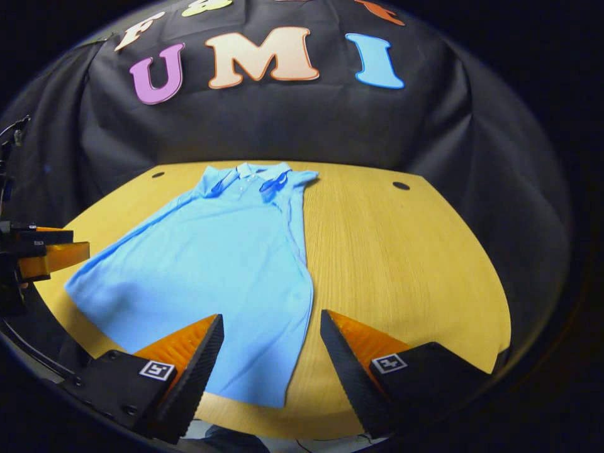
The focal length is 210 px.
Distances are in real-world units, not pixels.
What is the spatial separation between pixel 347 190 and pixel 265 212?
21.3cm

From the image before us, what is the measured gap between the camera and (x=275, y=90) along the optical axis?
19.09 inches

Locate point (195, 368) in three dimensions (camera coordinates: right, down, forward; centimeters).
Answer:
(-4.7, 7.8, 6.3)

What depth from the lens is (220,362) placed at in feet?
0.47

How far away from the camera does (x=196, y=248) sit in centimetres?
27.8

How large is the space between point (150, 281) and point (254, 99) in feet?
2.04

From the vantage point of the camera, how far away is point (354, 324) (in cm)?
11.9

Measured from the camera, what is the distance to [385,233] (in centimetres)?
32.6

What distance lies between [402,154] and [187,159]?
801mm

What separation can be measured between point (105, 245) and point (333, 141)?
707 millimetres

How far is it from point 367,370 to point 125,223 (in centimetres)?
51.5

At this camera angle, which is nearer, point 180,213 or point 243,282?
point 243,282

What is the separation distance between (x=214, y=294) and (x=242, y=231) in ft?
0.44

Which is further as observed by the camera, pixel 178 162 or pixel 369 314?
pixel 178 162

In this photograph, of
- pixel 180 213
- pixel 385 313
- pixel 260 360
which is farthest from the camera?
pixel 180 213

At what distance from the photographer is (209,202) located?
1.296 ft

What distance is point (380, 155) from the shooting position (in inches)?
24.51

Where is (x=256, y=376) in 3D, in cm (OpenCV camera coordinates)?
(-3.4, 15.8, 13.4)

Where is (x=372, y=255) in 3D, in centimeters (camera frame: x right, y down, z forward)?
(10.4, 4.6, 28.1)

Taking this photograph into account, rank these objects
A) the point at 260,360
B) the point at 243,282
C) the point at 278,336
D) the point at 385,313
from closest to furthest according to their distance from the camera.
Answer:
the point at 260,360, the point at 278,336, the point at 385,313, the point at 243,282

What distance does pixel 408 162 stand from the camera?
633mm

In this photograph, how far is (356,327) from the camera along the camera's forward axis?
115mm

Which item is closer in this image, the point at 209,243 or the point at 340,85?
the point at 209,243
